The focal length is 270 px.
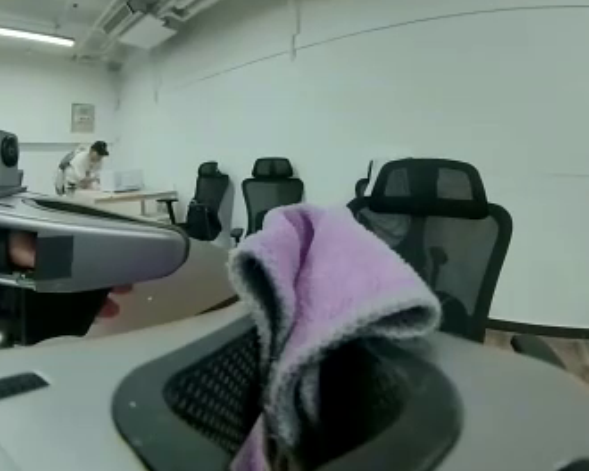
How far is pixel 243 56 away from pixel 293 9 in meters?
0.718

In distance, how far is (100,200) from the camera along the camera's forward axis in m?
2.431

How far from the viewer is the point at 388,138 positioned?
1.766 meters

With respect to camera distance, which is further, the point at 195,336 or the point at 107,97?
the point at 107,97

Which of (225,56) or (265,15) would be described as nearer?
(265,15)

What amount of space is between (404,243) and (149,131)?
4184 millimetres

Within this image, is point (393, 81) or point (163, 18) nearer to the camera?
point (393, 81)

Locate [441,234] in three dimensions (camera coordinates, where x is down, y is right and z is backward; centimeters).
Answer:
(1.1, 45.0, -77.7)

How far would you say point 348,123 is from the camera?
190.7cm

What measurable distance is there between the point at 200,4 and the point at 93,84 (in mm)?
3385

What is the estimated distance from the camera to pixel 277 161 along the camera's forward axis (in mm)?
2246

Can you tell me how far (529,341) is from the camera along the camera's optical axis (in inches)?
20.02

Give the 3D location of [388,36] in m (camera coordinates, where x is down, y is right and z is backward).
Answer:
(-1.420, 0.696, -1.552)

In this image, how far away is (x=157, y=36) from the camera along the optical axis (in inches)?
108.27

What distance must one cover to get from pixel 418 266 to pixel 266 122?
203.4cm

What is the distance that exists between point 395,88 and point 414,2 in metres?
0.680

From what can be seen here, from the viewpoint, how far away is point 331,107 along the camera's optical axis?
1959 mm

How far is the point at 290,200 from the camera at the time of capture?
2264 millimetres

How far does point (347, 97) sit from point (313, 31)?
72.1 centimetres

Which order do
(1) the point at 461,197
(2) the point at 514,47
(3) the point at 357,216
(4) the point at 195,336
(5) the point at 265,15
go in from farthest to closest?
(5) the point at 265,15 > (2) the point at 514,47 > (3) the point at 357,216 > (1) the point at 461,197 > (4) the point at 195,336

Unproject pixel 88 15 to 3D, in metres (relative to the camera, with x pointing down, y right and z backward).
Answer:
(-3.077, -3.179, -2.582)

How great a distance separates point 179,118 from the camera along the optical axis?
3152 millimetres

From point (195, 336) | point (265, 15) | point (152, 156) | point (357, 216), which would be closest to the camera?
point (195, 336)
